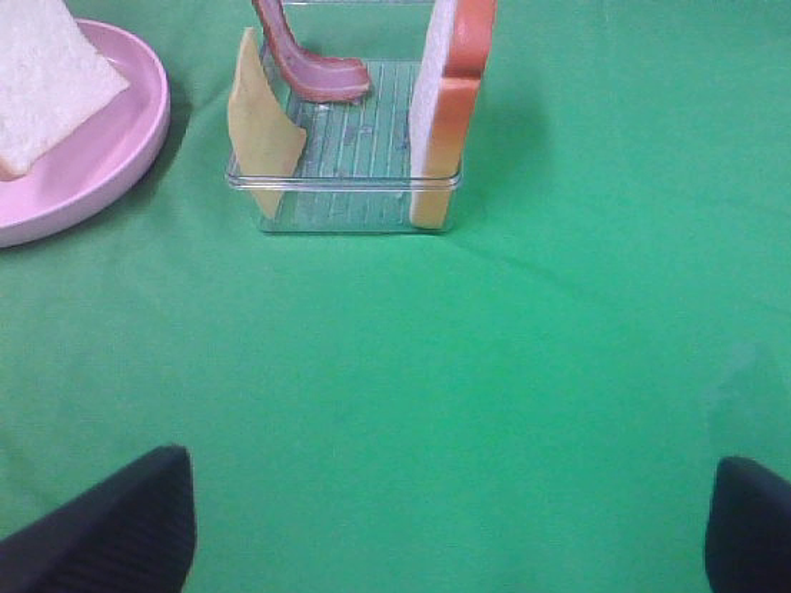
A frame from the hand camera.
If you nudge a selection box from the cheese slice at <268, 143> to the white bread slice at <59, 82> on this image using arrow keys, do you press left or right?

left

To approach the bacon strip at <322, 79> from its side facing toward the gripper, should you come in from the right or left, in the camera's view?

right

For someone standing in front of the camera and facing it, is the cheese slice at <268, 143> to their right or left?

right

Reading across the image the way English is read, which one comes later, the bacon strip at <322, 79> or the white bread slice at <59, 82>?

the bacon strip

